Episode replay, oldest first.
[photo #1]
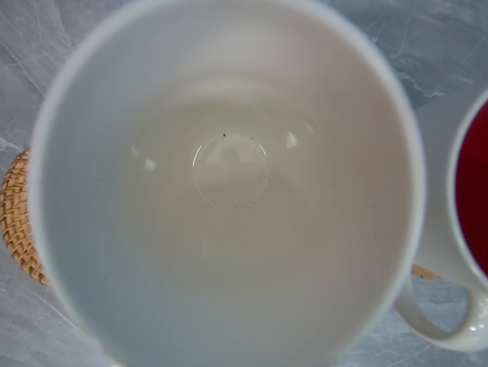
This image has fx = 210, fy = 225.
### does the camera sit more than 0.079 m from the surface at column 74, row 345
yes

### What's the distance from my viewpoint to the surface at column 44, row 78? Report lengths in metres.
0.152 m

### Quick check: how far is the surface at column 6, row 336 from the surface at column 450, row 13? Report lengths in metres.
0.404 m

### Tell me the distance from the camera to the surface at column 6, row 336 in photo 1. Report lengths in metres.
0.151 m

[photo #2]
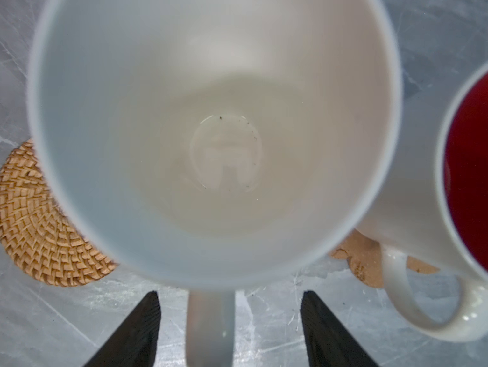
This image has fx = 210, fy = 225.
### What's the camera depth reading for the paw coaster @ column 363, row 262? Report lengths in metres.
0.159 m

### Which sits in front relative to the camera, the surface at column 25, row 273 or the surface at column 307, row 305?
the surface at column 307, row 305

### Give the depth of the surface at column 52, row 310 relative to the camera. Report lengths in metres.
0.152 m

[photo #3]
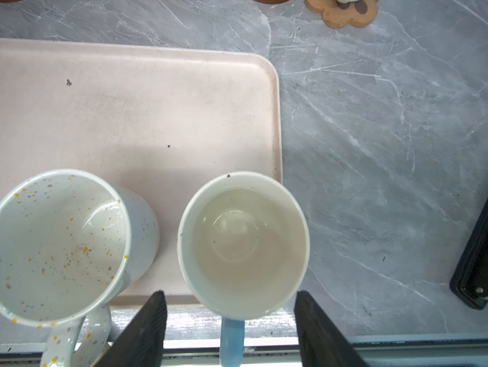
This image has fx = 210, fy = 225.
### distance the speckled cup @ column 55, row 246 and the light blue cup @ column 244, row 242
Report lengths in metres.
0.170 m

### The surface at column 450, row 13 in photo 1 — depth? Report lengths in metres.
0.171 m

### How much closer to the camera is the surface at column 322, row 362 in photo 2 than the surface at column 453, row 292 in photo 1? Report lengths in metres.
0.092 m

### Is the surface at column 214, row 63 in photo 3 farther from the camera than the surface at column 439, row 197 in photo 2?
yes

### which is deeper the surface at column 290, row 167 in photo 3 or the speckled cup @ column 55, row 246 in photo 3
the surface at column 290, row 167 in photo 3

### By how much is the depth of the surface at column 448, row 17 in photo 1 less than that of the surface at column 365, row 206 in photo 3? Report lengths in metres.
0.091 m

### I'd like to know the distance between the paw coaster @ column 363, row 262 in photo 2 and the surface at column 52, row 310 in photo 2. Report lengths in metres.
0.228 m

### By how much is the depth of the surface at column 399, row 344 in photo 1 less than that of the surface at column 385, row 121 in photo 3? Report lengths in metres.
0.119 m

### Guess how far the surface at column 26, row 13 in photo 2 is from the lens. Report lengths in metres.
0.152 m

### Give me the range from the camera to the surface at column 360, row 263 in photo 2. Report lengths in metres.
0.159 m

